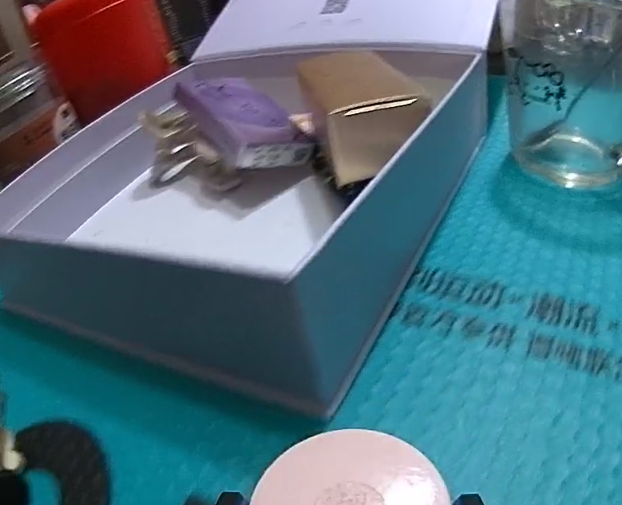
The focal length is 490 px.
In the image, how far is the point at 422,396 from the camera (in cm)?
15.2

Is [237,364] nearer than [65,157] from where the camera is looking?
Yes

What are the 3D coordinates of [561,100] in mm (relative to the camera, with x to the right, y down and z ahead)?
(116, -80, 209)

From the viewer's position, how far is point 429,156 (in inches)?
7.68

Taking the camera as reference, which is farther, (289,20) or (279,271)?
(289,20)

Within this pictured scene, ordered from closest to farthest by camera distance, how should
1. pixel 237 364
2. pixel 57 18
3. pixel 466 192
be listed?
pixel 237 364 < pixel 466 192 < pixel 57 18

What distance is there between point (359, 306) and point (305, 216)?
0.320 feet

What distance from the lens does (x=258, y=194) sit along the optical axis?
27.6 cm

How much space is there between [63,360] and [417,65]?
257mm

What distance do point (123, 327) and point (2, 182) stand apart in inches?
8.38

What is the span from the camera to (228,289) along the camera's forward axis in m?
0.136

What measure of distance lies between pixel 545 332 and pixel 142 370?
0.158 m

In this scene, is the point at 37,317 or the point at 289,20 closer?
the point at 37,317

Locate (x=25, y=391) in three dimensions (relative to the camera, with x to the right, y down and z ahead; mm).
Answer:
(-134, 56, 194)

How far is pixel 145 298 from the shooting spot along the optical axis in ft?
0.530

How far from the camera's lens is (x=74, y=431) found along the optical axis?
169 millimetres

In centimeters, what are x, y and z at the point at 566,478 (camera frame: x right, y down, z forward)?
(7.5, 6.3, 11.8)

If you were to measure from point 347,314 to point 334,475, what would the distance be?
0.184 feet

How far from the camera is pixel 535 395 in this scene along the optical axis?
14.3 cm

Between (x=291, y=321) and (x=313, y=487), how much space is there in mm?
44

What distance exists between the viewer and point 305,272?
0.411 ft

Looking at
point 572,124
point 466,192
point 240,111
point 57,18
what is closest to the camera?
point 572,124

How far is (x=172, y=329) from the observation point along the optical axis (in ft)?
0.542
